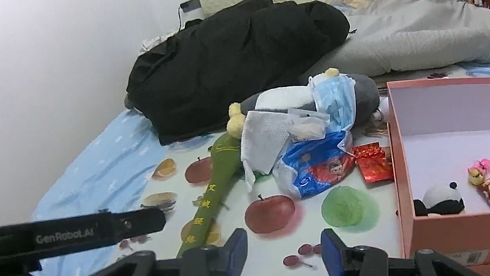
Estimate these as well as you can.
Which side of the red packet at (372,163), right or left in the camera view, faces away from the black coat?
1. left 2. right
2
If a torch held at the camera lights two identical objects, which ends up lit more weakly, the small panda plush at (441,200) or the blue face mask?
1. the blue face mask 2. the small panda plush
1
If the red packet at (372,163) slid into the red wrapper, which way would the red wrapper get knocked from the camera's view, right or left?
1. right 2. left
1
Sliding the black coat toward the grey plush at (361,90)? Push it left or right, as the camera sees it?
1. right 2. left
1
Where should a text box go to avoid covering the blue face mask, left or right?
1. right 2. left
2
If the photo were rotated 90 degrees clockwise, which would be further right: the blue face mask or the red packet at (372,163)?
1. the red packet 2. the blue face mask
2
